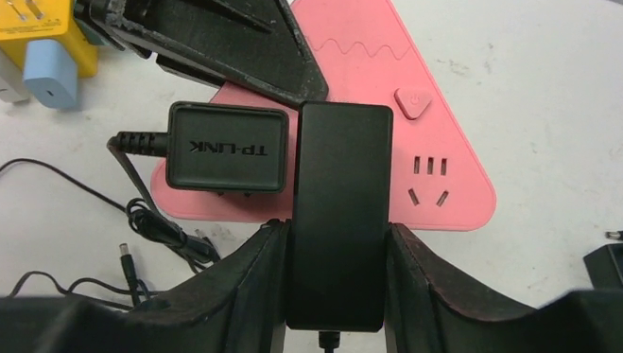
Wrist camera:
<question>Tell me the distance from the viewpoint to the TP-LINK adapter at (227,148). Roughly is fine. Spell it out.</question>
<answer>Thirteen centimetres</answer>
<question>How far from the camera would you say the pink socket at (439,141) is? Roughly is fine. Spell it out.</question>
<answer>Eighteen centimetres</answer>
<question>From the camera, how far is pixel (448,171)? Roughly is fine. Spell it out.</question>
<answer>Eighteen centimetres</answer>
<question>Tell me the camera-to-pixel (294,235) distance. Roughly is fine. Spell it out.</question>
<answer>Thirteen centimetres</answer>
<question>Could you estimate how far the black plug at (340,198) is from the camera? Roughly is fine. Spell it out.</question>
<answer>Twelve centimetres</answer>
